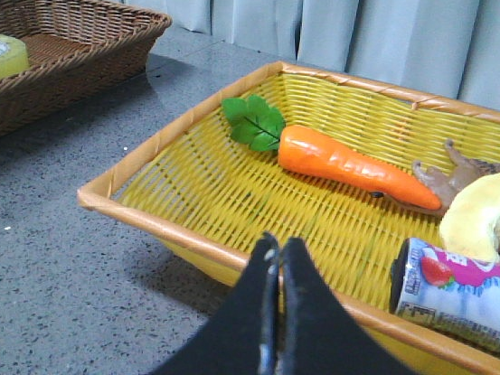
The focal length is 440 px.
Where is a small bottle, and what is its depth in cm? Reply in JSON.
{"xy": [497, 306], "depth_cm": 23.5}
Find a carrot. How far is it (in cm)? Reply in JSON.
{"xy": [308, 153], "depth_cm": 37.1}
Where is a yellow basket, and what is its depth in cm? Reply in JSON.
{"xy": [192, 187], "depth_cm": 32.8}
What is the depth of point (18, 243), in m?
0.299
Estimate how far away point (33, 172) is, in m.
0.368
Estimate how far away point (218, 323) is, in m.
0.076
